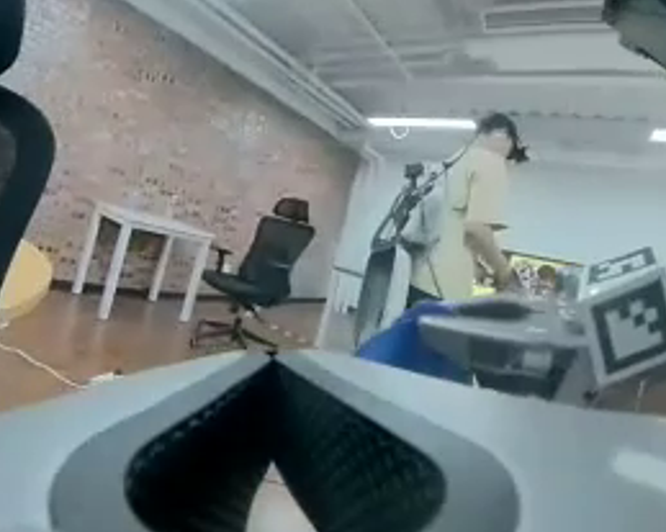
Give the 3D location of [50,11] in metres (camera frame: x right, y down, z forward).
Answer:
(-1.865, -1.609, 1.740)

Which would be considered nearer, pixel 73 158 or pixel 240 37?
pixel 73 158

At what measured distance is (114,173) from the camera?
2.543 m

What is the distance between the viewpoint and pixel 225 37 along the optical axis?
9.479 ft

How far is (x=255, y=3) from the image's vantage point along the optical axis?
2650 millimetres

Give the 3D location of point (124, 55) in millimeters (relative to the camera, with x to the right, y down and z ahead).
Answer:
(-1546, -1528, 2308)

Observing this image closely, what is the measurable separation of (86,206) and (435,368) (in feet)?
9.243

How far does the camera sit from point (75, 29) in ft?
6.354

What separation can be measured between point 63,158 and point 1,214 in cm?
246.4

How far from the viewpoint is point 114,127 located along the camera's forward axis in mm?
2431

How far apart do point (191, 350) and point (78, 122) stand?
1.768 metres

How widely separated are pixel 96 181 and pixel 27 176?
2.554 meters

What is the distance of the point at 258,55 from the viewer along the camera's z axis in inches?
122.89

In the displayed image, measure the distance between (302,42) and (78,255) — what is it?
9.026 ft

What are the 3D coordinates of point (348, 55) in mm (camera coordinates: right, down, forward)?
(209, -1973, 3333)

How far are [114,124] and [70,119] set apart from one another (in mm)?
348

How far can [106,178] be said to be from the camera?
250.4 centimetres

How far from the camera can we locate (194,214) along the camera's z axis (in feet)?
10.822

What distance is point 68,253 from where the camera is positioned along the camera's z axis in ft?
7.890
